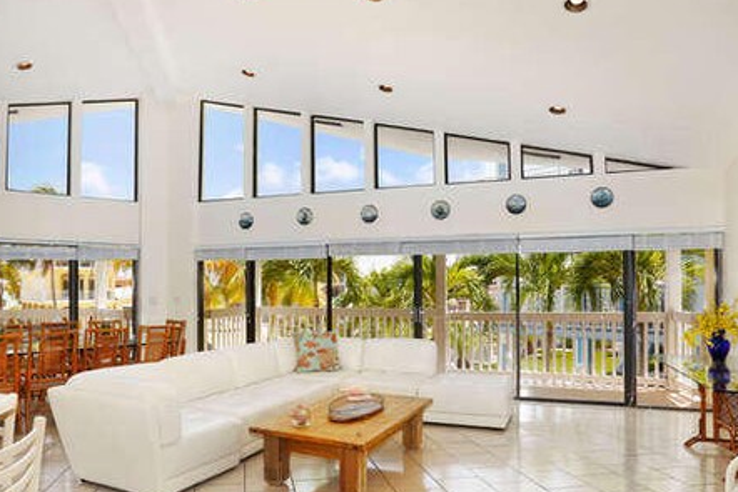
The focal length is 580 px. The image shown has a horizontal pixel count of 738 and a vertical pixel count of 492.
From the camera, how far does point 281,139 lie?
8.08m

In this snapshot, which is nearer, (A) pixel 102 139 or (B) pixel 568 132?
(B) pixel 568 132

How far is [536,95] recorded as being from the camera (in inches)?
215

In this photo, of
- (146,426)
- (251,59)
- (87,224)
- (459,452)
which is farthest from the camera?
(87,224)

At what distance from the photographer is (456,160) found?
7.15m

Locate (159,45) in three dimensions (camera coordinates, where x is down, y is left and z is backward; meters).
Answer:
(-2.27, 2.39, -6.52)

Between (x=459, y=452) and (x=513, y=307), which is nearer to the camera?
(x=459, y=452)

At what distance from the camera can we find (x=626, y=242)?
641 centimetres

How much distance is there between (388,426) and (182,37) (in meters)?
4.50

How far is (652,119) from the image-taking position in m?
5.41

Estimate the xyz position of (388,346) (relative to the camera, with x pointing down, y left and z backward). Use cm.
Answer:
(109, -20, -618)

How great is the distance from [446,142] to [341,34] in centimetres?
255

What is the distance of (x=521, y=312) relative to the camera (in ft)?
23.9

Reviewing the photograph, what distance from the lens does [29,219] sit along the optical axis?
7.05 metres

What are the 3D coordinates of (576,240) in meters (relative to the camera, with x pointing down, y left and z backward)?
(-0.04, -2.28, -6.59)

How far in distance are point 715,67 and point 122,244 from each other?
6.82m

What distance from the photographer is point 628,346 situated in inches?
254

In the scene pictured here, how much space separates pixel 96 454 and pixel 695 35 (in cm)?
473

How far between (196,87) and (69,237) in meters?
2.60

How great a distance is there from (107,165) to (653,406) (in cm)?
741

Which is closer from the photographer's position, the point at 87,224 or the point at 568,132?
the point at 568,132

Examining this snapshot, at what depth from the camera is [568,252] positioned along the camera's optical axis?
22.1ft

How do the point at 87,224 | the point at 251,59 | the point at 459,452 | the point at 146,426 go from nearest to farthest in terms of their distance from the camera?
the point at 146,426 < the point at 459,452 < the point at 251,59 < the point at 87,224
